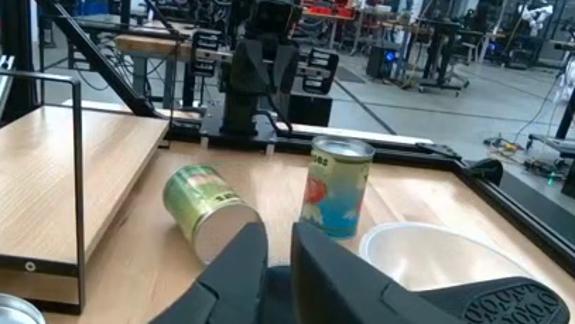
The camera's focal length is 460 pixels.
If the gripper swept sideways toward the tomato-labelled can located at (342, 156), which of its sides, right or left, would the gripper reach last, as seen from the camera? Right
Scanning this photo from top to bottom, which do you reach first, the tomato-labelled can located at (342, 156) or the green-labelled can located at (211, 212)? The tomato-labelled can
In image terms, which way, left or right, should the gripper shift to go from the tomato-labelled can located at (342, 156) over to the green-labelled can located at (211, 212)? Left
